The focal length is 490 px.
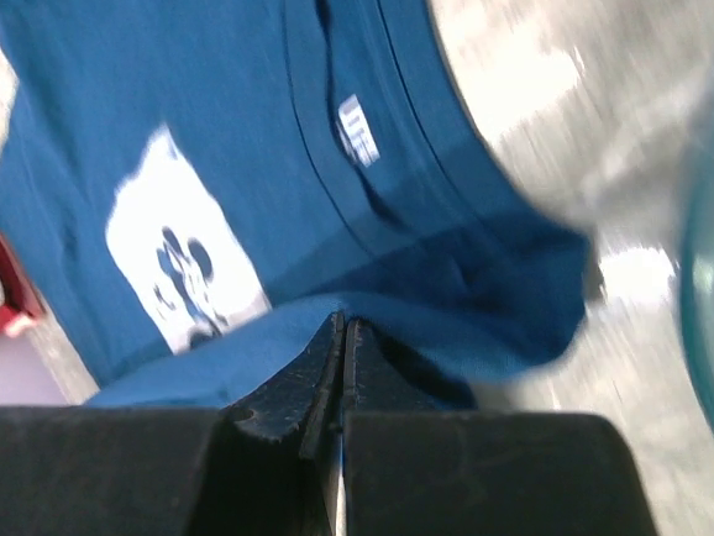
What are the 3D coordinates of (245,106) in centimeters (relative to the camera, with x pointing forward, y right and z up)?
(23.3, -5.4, 7.7)

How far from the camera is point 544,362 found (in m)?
0.171

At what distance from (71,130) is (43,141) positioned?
0.036 metres

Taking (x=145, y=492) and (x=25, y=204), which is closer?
(x=145, y=492)

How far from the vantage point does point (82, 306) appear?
516 mm

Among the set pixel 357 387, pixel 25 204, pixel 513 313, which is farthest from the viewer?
pixel 25 204

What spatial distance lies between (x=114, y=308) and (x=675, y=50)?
47.0 cm

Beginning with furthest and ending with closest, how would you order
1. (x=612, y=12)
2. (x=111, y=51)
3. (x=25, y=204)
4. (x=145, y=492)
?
(x=25, y=204), (x=111, y=51), (x=612, y=12), (x=145, y=492)

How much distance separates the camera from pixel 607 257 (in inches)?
6.30

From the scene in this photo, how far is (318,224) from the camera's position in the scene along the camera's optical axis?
0.236 meters

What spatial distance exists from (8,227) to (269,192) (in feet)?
1.601

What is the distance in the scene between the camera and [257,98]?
0.740 feet

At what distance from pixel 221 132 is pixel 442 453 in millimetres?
246

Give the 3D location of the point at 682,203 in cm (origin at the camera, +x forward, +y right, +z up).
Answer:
(14.0, 9.6, 1.9)

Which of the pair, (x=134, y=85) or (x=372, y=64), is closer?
(x=372, y=64)

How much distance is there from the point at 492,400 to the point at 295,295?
11.7 centimetres

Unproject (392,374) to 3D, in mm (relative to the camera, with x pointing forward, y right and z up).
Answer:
(96, 7, -21)

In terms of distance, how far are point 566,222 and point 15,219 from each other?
0.590 m

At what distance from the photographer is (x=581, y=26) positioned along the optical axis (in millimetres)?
138

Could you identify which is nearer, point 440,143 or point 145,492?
point 145,492

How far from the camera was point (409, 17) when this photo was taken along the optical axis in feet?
0.546

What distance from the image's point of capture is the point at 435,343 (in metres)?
0.154

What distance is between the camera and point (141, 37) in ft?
0.849
